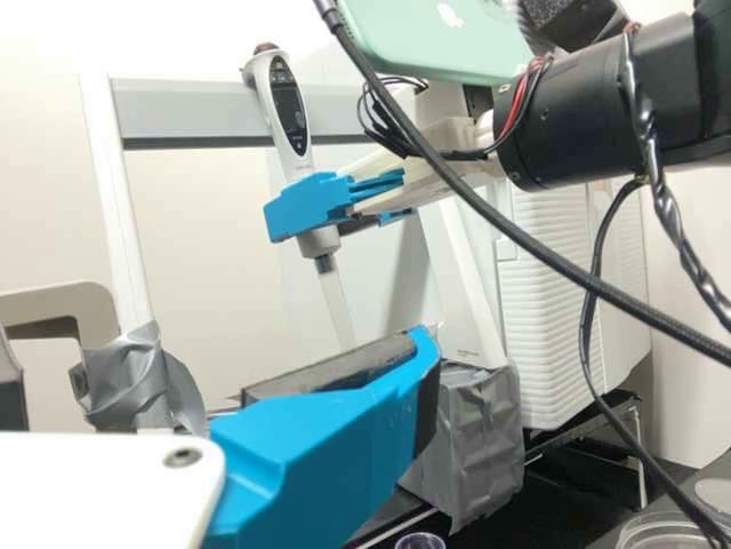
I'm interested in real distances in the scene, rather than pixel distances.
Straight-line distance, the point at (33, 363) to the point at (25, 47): 0.37 m.
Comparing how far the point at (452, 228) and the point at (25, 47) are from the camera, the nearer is the point at (452, 228).
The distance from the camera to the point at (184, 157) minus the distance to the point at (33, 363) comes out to 0.13 m.
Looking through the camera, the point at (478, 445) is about 0.43 m away.
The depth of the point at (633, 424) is 0.66 m.
